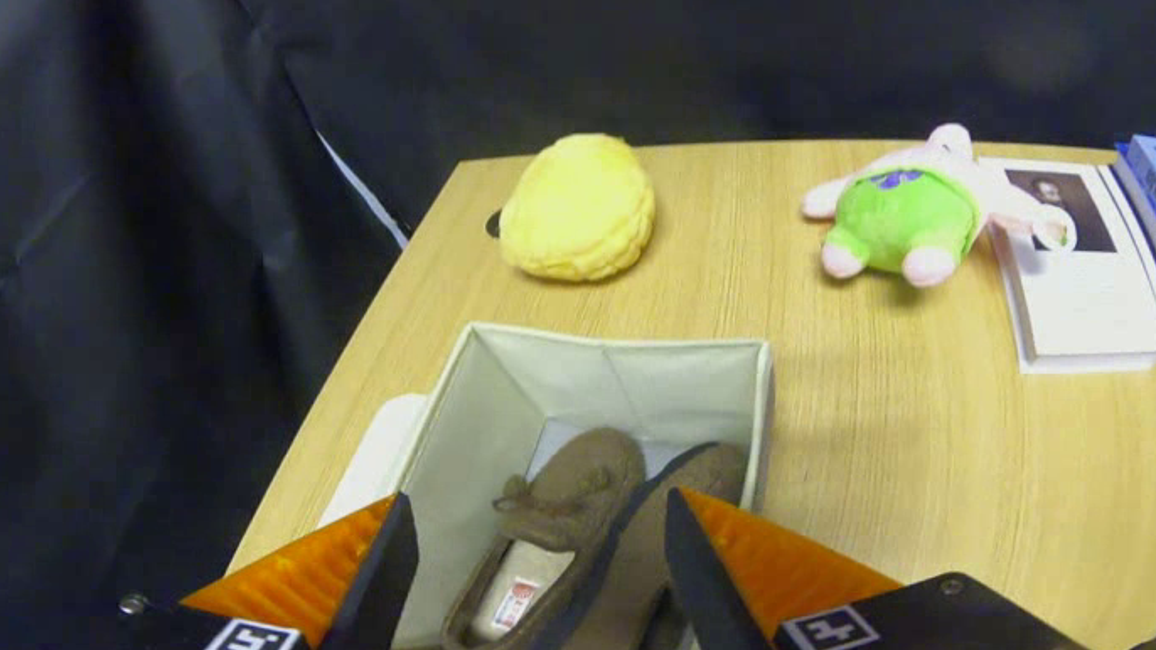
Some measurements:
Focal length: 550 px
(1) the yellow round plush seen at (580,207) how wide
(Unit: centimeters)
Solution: 14.6 cm
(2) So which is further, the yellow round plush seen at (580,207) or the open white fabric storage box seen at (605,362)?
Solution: the yellow round plush
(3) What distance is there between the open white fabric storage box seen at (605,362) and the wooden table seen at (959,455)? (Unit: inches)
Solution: 11.0 in
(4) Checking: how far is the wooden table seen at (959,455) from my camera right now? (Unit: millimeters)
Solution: 288 mm
